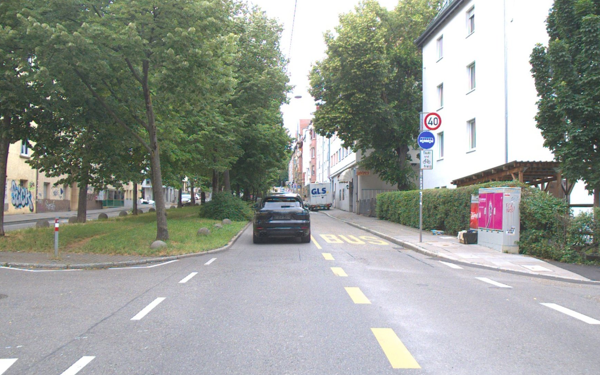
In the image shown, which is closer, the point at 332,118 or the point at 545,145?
the point at 545,145

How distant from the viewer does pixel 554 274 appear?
12.6 m

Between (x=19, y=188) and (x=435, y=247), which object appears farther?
(x=19, y=188)

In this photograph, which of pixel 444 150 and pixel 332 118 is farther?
pixel 332 118

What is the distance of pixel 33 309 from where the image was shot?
24.4ft

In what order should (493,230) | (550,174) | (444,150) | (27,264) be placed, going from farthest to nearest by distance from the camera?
(444,150), (550,174), (493,230), (27,264)

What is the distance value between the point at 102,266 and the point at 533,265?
1038cm

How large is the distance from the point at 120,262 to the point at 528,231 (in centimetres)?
1102

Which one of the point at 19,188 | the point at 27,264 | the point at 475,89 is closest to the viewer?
the point at 27,264

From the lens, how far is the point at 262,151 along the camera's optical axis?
163 ft

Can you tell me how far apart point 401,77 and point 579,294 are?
33.5 metres

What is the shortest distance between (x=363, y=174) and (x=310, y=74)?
36.0ft

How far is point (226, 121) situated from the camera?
92.0ft

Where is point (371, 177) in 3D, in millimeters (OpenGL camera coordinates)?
(6378, 859, -49065)

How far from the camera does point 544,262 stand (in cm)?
1414

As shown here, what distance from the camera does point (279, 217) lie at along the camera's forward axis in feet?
58.8

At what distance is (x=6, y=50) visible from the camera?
12.5 metres

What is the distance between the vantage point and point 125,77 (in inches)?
700

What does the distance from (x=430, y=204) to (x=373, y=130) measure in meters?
20.6

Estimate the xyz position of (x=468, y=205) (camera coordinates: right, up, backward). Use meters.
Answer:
(6.00, -0.61, -19.68)

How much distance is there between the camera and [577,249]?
571 inches

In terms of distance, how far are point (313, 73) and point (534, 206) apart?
26284 mm

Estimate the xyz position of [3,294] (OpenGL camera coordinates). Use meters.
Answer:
(-4.69, -1.61, -8.87)
